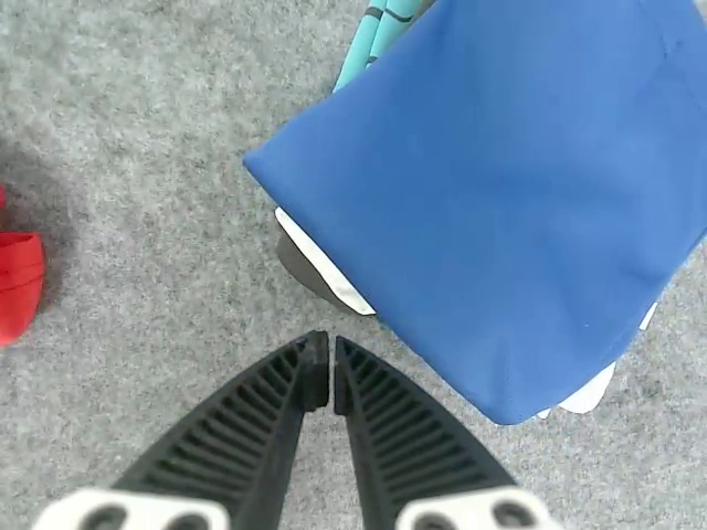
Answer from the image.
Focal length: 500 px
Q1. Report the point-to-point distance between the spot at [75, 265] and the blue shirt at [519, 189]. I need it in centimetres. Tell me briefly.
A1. 19.3 centimeters

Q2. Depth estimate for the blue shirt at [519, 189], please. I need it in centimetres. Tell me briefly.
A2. 18.8 centimeters or so.

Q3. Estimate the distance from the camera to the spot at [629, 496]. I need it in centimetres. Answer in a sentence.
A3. I'd say 28.6 centimeters.

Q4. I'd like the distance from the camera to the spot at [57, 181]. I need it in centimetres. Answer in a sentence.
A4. The depth is 22.1 centimeters.

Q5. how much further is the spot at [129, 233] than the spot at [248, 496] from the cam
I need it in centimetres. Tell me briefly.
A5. Close to 14.8 centimeters.

